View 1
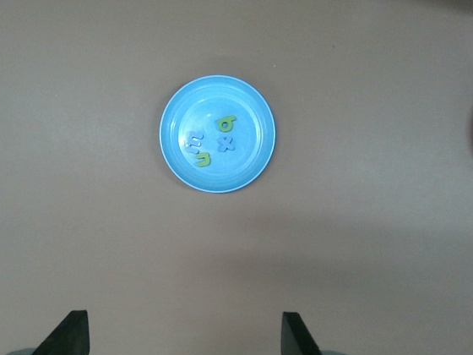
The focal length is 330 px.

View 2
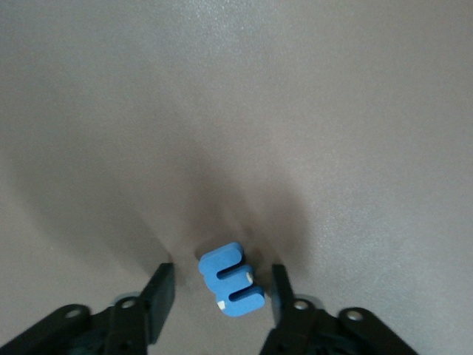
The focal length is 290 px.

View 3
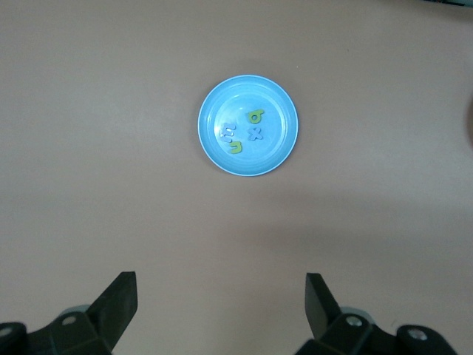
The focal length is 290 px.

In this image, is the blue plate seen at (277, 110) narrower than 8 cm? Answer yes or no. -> no
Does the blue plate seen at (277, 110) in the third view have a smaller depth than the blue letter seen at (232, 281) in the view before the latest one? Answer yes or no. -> no
